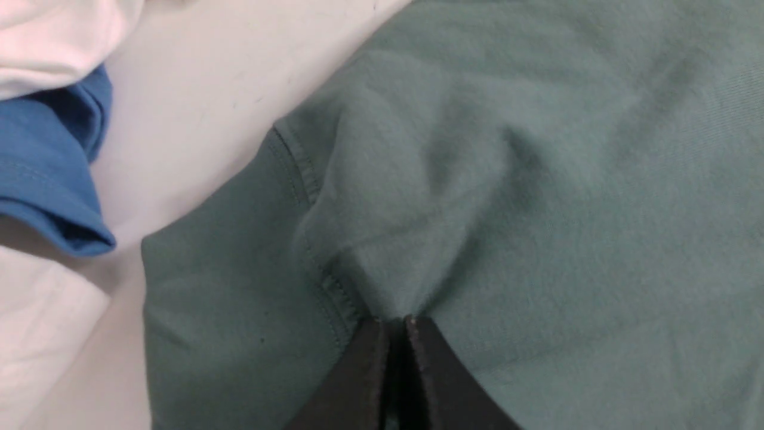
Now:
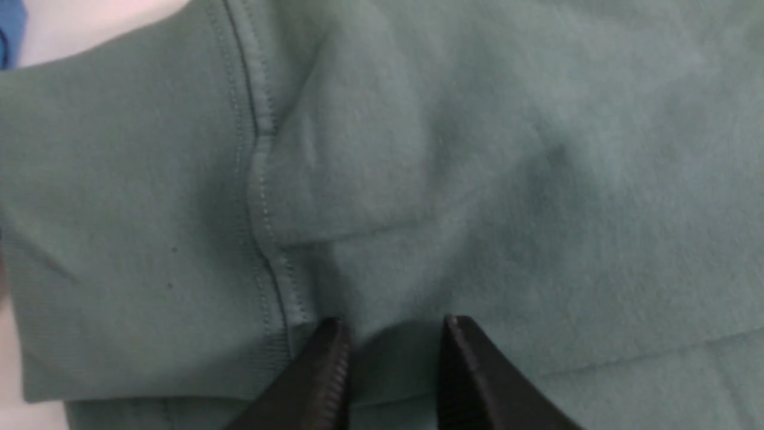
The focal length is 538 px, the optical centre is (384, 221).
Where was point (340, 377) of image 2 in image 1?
on the gripper
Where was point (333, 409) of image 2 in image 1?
on the gripper
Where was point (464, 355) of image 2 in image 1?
on the gripper
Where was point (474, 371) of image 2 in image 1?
on the gripper
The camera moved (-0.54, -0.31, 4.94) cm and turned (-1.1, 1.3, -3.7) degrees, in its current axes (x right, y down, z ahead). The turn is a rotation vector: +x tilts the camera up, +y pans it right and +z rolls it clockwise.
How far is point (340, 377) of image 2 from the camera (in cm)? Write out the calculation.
In image 1: it moves with the camera, so can't triangulate
Depth: about 9.8 cm
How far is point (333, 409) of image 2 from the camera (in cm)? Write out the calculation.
In image 1: it moves with the camera, so can't triangulate
Depth: about 9.2 cm
